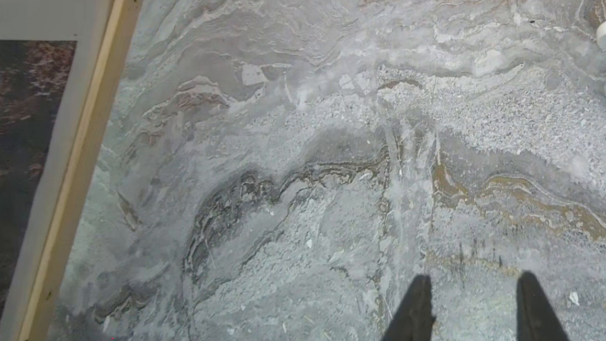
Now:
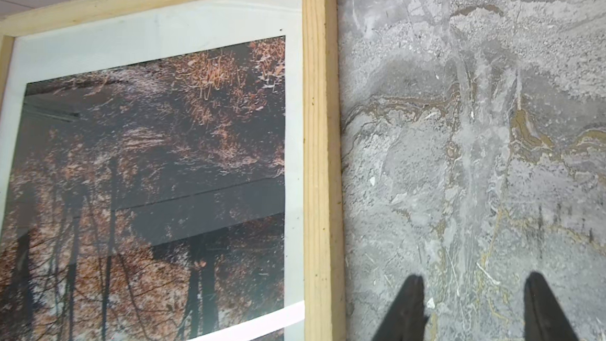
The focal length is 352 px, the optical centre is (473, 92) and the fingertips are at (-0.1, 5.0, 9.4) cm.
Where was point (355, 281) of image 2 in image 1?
out of view
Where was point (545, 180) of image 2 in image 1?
[462, 221]
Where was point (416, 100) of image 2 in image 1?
[350, 164]
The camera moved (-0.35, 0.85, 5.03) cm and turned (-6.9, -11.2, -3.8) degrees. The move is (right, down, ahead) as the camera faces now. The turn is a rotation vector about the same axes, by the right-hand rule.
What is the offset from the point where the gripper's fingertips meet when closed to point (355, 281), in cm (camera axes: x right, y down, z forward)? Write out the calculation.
In image 1: out of view, so can't triangulate
Depth ≈ 24.9 cm
Right of the camera ≈ -8.3 cm
Down from the camera ≈ 12.5 cm
Offset = (right, down, depth) − fingertips = (-8.3, 12.5, 24.9) − (-0.1, 5.0, 9.4) = (-8.2, 7.5, 15.5) cm
Between the fingers? no
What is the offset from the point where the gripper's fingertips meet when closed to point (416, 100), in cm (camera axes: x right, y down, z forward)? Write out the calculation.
In image 1: (350, 164)
Lens distortion: small, but non-square pixels can throw off triangulation
Depth ≈ 24.5 cm
Right of the camera = (x − centre x) × depth / focal length = (416 − 473) × 24.5 / 352 = -4.0 cm
Down from the camera = (y − centre y) × depth / focal length = (100 − 92) × 24.5 / 352 = 0.6 cm
Offset = (right, down, depth) − fingertips = (-4.0, 0.6, 24.5) − (-0.1, 5.0, 9.4) = (-3.9, -4.4, 15.1) cm
Between the fingers? no
